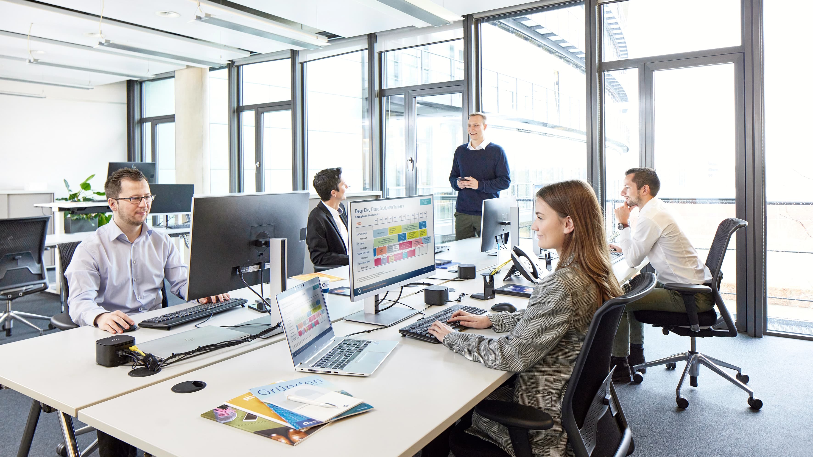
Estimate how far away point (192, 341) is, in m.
1.80
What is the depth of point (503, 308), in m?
2.21
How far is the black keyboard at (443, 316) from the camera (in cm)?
191.4
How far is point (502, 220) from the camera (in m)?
3.45
